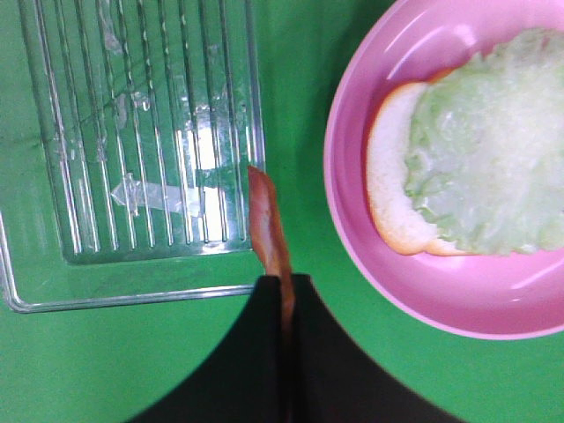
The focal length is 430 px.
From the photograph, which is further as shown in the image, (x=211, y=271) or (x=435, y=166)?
(x=211, y=271)

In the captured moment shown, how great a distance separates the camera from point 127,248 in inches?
10.42

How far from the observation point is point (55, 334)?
276 mm

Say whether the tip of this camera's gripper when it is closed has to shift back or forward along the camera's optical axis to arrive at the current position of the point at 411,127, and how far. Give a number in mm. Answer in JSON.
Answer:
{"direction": "forward", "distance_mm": 105}

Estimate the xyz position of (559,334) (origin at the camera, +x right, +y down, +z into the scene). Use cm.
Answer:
(18.0, 9.2, 28.3)

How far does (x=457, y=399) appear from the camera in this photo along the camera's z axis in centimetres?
29.2

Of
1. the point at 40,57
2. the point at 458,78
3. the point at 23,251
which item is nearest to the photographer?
the point at 458,78

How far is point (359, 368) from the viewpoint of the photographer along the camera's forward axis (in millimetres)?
74

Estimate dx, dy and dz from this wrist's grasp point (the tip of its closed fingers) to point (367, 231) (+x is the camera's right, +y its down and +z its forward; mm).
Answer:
(51, -9, 130)

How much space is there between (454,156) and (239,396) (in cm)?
19.7

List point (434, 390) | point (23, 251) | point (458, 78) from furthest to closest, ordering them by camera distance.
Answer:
point (434, 390) > point (23, 251) > point (458, 78)

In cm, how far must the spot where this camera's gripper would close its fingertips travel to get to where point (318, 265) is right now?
15.3

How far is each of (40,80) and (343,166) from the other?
17.6cm

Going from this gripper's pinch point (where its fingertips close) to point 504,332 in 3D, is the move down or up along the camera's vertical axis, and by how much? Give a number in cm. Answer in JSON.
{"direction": "down", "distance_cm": 4.9}

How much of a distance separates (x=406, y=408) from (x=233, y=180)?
0.205 meters

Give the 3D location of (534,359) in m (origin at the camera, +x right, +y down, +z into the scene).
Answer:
(0.167, 0.110, 0.288)

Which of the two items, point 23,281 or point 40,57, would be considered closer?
point 40,57

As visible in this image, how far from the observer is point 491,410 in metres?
0.295

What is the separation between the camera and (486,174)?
0.759 feet

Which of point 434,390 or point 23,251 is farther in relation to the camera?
point 434,390

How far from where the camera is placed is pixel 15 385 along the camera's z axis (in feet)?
0.923

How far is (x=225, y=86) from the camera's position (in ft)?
0.810

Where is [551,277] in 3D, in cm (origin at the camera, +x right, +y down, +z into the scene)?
(16.5, 5.2, 26.7)

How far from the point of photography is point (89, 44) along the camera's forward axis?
0.793 ft

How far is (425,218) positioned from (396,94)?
0.069m

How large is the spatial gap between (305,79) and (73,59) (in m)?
0.129

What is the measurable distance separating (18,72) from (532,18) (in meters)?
0.281
